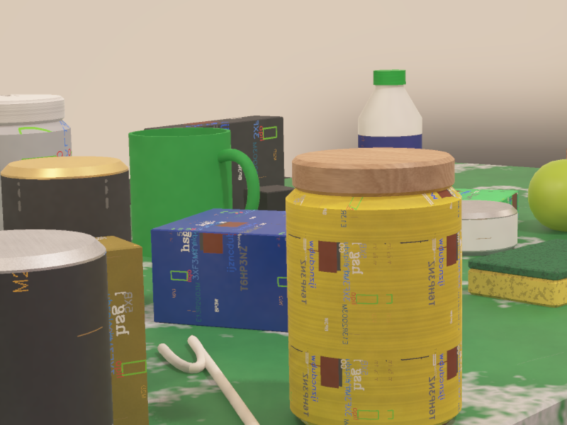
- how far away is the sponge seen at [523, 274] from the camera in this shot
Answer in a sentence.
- Its depth is about 35.2in.
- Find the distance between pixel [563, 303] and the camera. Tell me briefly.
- 34.8in from the camera.
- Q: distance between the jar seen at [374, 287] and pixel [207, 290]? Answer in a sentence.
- They're about 10.3in apart.
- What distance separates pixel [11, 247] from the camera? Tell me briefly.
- 20.0in.
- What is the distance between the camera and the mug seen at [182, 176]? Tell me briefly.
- Around 42.5in.
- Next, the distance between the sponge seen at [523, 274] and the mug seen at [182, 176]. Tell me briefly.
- 12.4in or so.
